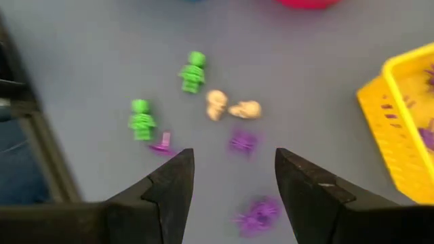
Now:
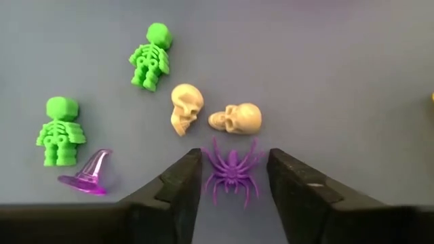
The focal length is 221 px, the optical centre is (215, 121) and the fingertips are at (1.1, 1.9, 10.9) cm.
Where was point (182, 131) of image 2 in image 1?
[215, 118]
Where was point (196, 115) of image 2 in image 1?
[223, 108]
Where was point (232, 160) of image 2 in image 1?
[243, 134]
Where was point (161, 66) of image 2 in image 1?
[201, 79]
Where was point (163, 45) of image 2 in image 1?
[201, 66]
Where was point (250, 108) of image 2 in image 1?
[254, 105]
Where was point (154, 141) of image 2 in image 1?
[198, 123]
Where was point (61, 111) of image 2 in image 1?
[141, 108]
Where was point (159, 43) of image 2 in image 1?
[198, 65]
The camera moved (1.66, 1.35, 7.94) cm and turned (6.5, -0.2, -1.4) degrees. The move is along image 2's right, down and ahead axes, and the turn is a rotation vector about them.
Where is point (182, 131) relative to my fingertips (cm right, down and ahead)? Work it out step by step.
In image 1: (215, 118)
Lens distortion: small
With the camera's turn undone = (215, 118) rotated by (-6.5, 0.2, 1.4) degrees = (216, 143)
Parallax in x = 216 - 182 = 34 px
Pixels from centre = 216 - 215 = 1 px
Depth = (focal length * move right - pixels from centre * move ahead) / parallax = (221 * 1.66 - 1 * 7.94) / 34 = (366.86 - 7.94) / 34 = 358.92 / 34 = 10.6 cm
Right of the camera = (x - centre x) * depth / focal length = (182 - 215) * 10.6 / 221 = -1.6 cm
Down from the camera = (y - centre y) * depth / focal length = (131 - 121) * 10.6 / 221 = 0.5 cm
From the fingertips = (right, down, depth) - fingertips = (-1.6, 0.5, 10.6) - (1.1, 1.9, 10.9) = (-2.7, -1.4, -0.3) cm
Between the fingers? maybe
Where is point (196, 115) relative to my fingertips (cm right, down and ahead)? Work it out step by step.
In image 1: (223, 108)
Lens distortion: small
With the camera's turn undone = (223, 108) rotated by (-6.5, 0.2, 1.4) degrees = (224, 133)
Parallax in x = 224 - 196 = 28 px
Pixels from centre = 224 - 215 = 9 px
Depth = (focal length * move right - pixels from centre * move ahead) / parallax = (221 * 1.66 - 9 * 7.94) / 28 = (366.86 - 71.46) / 28 = 295.4 / 28 = 10.5 cm
Right of the camera = (x - centre x) * depth / focal length = (196 - 215) * 10.5 / 221 = -0.9 cm
Down from the camera = (y - centre y) * depth / focal length = (115 - 121) * 10.5 / 221 = -0.3 cm
From the fingertips = (right, down, depth) - fingertips = (-0.9, -0.3, 10.5) - (1.1, 1.9, 10.9) = (-2.0, -2.2, -0.4) cm
Between the fingers? no
